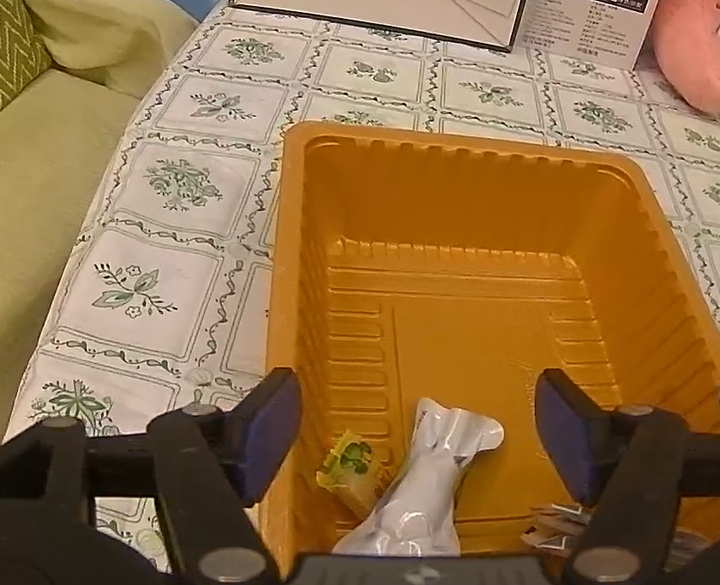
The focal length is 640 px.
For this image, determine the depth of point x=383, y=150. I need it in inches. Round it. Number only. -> 14
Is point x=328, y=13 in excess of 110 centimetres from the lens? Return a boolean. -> false
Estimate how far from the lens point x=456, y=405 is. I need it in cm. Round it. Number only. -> 32
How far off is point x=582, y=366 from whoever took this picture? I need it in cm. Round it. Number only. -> 34
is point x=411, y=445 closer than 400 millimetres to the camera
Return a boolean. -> true
